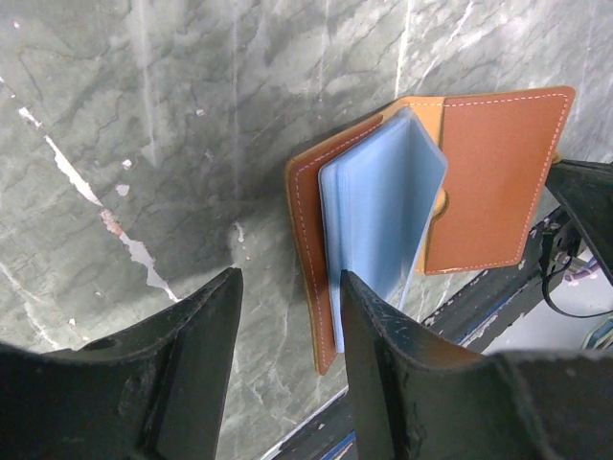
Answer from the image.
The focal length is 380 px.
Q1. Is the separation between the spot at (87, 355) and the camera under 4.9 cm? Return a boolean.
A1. False

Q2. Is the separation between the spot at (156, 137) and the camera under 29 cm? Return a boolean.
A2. True

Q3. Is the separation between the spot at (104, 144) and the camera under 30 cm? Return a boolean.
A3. True

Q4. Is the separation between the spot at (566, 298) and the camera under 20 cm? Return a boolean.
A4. False

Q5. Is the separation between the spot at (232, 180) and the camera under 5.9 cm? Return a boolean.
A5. False

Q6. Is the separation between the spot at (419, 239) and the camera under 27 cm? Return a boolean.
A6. True

